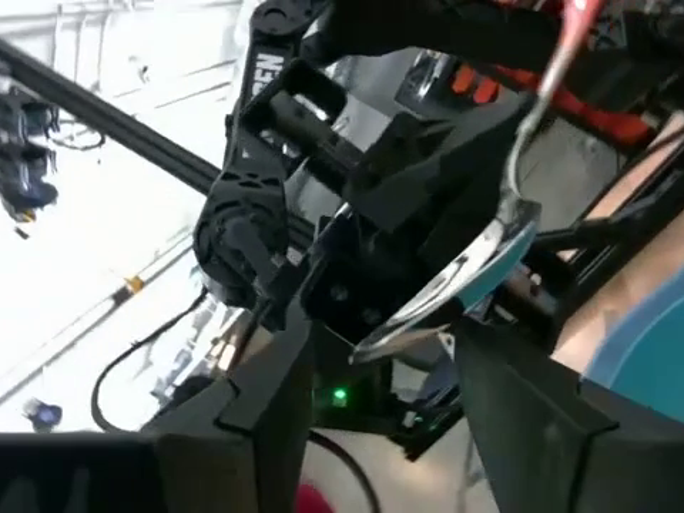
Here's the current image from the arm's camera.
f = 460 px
Depth estimate for the surface at (365, 30), please. I need it in cm. No need to be exact. 39
Distance of the surface at (589, 64) from the lens, in cm? No need to be exact. 41
what depth is the surface at (312, 270) at
I need it in cm. No need to be exact. 22
The surface at (456, 191) is less than 10 cm from camera, true? Reply YES or NO. NO.
If you measured straight from the surface at (315, 23) to the surface at (456, 191) with a ruler, what would you get, in cm? No need to be exact. 25
